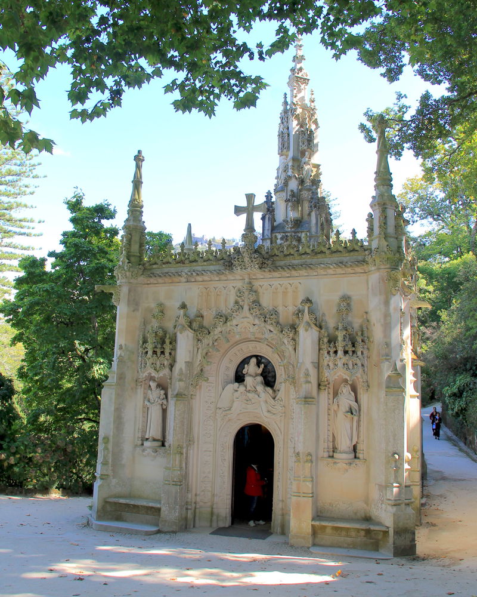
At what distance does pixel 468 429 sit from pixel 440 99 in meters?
16.6

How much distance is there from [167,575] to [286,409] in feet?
16.1

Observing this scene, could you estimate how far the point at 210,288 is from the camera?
13.7 meters

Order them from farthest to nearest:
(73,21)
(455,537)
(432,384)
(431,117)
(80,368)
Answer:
(432,384) → (80,368) → (431,117) → (455,537) → (73,21)

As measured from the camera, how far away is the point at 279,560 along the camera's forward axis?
1014 centimetres

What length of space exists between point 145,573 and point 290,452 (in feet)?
15.1

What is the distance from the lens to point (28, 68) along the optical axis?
6973 mm

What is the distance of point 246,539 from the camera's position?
12.1 metres

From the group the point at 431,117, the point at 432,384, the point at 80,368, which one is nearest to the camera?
the point at 431,117

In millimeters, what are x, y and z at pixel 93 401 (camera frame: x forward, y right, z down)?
(19797, -5177, 3668)

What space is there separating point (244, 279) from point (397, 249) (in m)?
3.61

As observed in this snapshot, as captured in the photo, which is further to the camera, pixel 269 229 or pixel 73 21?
pixel 269 229

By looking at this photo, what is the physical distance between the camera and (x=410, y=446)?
12633mm

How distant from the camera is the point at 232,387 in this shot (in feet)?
43.4

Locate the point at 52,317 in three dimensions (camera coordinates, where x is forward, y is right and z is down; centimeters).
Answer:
(1950, -654, 68)

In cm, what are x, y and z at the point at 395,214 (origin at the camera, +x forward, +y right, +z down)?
(1255, 355, -189)

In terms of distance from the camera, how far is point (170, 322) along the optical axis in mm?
13930

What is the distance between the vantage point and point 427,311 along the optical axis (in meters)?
38.6

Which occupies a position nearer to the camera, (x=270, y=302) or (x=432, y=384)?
(x=270, y=302)

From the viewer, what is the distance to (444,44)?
474 inches

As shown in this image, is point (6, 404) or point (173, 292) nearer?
point (173, 292)

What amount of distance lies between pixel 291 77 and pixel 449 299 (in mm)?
21576

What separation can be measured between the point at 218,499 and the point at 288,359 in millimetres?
3744
